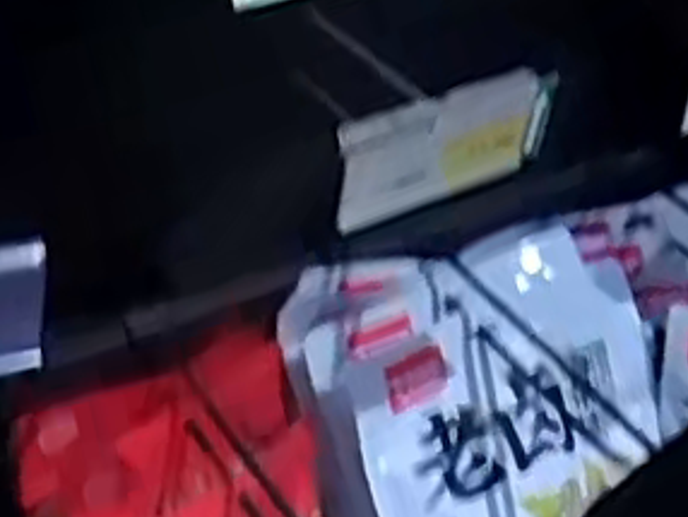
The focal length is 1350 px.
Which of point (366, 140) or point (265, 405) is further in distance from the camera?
point (265, 405)

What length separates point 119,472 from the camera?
0.731 meters

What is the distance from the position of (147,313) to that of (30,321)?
355 mm

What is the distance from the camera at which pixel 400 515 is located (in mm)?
799

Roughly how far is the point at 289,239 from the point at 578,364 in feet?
0.659

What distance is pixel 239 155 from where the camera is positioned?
70.3 cm

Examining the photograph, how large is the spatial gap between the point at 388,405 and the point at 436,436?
36 mm

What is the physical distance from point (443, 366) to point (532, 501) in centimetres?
9.8

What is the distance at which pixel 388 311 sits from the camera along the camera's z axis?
83.5 cm

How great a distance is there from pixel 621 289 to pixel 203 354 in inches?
11.09

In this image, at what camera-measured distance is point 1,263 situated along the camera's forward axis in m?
0.409

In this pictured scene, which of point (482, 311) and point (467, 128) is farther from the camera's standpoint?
point (482, 311)

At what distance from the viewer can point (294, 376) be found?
83.6cm

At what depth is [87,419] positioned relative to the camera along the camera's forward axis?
759 mm

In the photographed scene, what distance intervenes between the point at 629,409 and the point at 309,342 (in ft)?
0.680

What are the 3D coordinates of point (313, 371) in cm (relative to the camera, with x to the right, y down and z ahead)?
(-1.7, 6.7, 81.4)

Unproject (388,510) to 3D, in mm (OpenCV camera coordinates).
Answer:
(27, 146, 800)

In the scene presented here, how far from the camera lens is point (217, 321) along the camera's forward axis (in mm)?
799

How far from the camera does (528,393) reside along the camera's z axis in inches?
32.72

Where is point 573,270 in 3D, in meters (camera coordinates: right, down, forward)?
(0.152, 0.008, 0.887)

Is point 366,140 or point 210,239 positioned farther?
point 210,239
